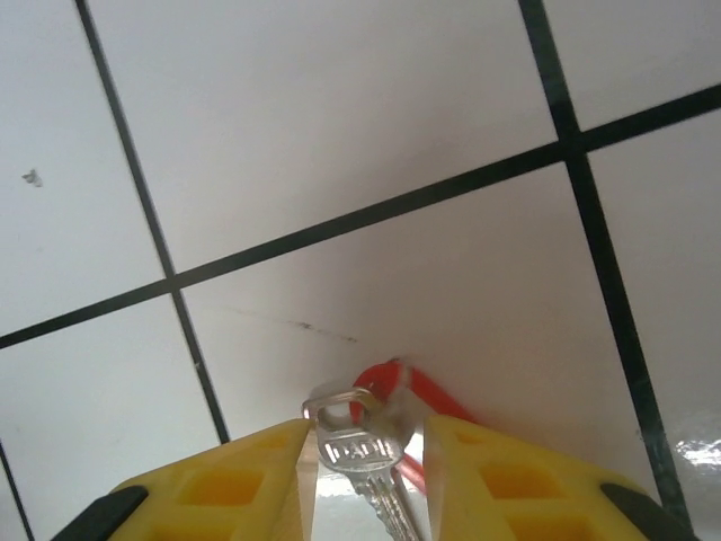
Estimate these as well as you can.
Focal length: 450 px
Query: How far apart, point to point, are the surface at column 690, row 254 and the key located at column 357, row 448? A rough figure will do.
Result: 8 cm
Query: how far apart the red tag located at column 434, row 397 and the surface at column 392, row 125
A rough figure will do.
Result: 6 cm
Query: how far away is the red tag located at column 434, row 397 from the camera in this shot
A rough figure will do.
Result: 10 cm
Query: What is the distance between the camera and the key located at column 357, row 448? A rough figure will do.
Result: 10 cm
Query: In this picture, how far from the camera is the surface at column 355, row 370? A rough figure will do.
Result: 10 cm
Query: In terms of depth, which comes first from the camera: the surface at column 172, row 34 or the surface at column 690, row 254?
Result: The surface at column 690, row 254
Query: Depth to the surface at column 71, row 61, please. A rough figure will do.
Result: 12 cm
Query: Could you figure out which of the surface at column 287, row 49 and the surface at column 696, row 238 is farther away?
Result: The surface at column 287, row 49
